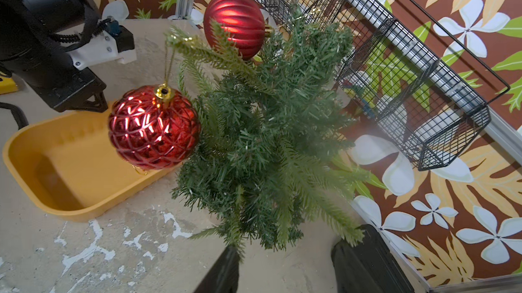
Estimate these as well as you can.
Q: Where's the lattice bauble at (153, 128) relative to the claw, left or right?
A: left
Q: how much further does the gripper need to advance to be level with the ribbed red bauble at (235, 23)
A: 5.6in
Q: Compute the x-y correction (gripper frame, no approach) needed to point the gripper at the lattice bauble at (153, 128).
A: left 3.3in, up 1.2in
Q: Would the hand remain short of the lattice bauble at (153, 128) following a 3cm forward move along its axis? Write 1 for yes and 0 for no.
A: 1
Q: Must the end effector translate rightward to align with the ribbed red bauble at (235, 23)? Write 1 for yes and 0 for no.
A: 0
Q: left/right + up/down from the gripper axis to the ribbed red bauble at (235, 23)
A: left 1.8in, up 3.3in
